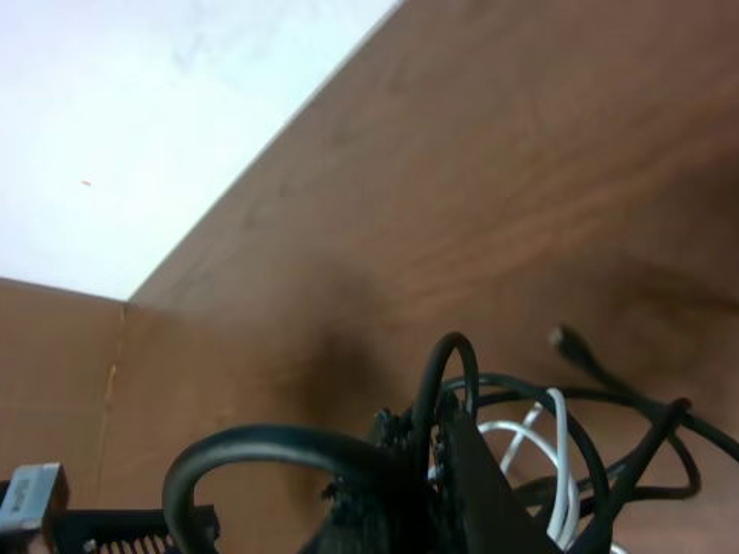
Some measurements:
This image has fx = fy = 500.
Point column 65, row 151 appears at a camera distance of 0.682 meters.
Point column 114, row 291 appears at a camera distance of 1.012 meters.
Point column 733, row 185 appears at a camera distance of 0.232 meters.
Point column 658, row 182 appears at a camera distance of 0.262 meters.
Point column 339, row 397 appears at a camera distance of 0.431 meters.
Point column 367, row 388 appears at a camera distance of 0.405 meters.
